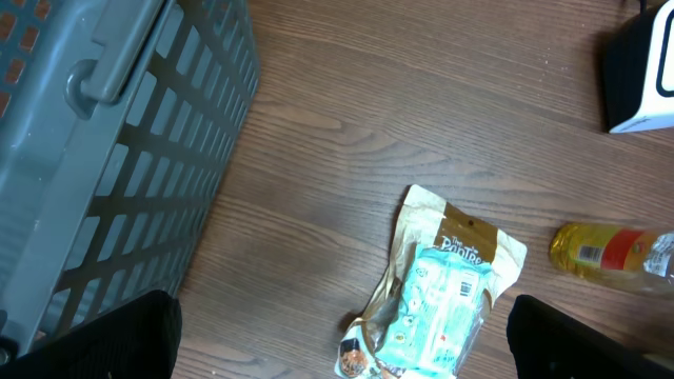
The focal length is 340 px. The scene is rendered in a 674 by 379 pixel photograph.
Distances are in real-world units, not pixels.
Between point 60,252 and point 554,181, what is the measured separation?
17.77 inches

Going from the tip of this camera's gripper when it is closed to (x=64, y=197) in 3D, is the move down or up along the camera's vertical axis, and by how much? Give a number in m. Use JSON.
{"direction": "up", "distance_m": 0.031}

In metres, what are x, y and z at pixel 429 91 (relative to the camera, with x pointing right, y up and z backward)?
(0.107, 0.117, -0.404)

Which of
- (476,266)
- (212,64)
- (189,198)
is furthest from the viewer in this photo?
(476,266)

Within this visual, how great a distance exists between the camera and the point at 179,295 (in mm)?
386

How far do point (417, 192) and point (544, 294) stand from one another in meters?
0.190

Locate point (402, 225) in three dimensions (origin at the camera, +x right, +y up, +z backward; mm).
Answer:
(70, -38, -372)

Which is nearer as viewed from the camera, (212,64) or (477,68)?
(212,64)

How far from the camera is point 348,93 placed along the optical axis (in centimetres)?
40.3

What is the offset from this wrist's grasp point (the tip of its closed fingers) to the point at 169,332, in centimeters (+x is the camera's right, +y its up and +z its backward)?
(-4.7, -0.6, -0.1)

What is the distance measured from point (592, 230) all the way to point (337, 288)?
0.280 meters

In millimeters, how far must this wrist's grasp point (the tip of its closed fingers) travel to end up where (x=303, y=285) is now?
305

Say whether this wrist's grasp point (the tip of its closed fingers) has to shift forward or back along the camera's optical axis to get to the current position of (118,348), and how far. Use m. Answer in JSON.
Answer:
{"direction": "back", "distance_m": 0.022}

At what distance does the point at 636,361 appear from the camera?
0.198 feet

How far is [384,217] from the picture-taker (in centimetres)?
39.4

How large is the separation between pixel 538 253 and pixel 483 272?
0.098m

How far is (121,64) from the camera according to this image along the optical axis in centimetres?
13.1

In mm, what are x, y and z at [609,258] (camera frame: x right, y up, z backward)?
(254, -64, -318)

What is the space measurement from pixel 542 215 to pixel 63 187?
0.436 m

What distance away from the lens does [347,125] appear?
1.313ft

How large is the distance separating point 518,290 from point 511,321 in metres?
0.344

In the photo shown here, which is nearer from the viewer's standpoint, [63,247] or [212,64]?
[63,247]

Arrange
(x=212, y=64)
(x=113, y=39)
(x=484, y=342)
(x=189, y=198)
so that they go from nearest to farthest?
(x=113, y=39)
(x=212, y=64)
(x=189, y=198)
(x=484, y=342)

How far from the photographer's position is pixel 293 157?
1.303 ft

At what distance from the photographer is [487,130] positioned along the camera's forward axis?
402 millimetres

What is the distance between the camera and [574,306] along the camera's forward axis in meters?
0.390
